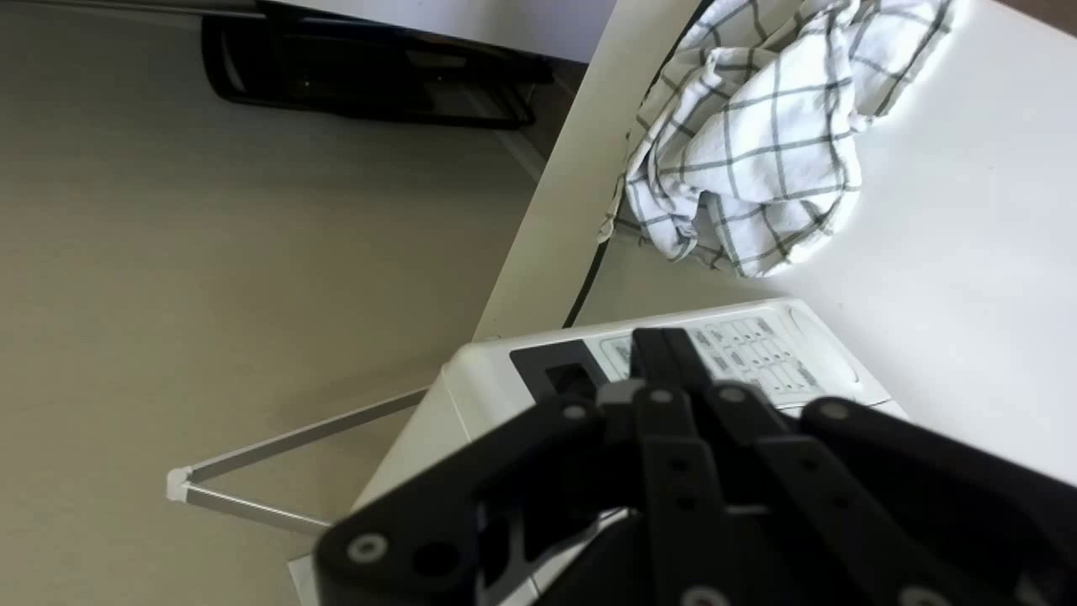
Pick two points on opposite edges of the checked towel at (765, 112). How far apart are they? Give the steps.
Actual span ~ 17.4 cm
Opposite edges: (669, 59), (858, 163)
Span in pixels = sqrt((858 - 669)**2 + (163 - 59)**2) = 216 px
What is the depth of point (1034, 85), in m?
0.362
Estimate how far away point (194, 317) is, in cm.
105.0
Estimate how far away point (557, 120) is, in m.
1.880
